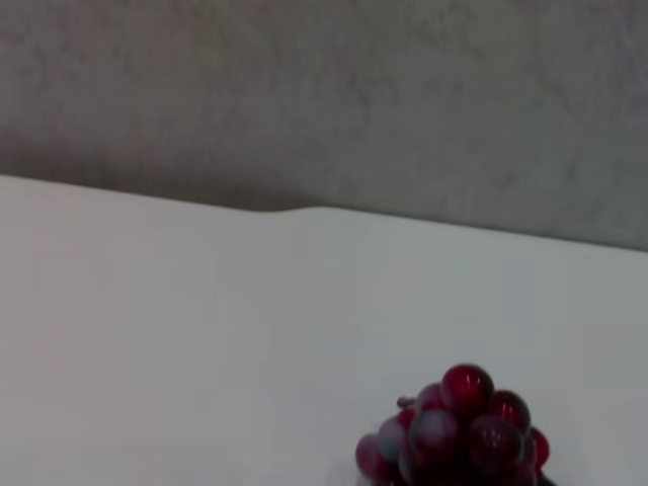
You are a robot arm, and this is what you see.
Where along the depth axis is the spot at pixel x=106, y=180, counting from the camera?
516 mm
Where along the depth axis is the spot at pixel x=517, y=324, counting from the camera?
412 mm
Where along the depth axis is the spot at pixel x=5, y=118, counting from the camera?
499 mm
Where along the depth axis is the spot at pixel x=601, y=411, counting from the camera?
354 mm
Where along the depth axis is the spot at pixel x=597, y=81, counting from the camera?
412 mm
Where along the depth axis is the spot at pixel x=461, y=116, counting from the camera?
442 mm
